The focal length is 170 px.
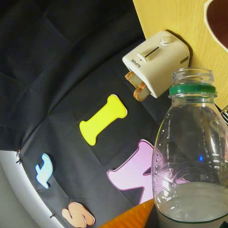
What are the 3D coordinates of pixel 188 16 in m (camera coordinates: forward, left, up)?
(0.292, -0.127, 0.261)

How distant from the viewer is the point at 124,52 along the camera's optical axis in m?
0.922

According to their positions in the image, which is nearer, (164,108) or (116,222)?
(116,222)

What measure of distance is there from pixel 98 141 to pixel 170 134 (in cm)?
75.2

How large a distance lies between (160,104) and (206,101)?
61.8cm

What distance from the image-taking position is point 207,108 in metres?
0.089

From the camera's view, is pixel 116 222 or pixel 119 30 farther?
pixel 119 30

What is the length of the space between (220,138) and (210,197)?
0.142 feet

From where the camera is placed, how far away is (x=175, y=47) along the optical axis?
37.7 centimetres

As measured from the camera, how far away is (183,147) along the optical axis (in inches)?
3.40

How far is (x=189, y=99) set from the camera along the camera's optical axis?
0.308 ft

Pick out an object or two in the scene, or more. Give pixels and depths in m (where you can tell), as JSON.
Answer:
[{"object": "clear plastic bottle", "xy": [195, 165]}, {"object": "cream toaster", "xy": [156, 63], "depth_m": 0.388}]

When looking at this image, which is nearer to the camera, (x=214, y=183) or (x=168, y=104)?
(x=214, y=183)

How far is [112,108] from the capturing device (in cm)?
82.5

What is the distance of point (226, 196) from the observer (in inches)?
2.80

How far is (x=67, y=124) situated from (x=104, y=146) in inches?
12.83

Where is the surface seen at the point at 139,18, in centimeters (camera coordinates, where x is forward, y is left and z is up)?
(53.1, -3.9, 40.5)

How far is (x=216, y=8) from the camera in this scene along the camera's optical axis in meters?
0.105
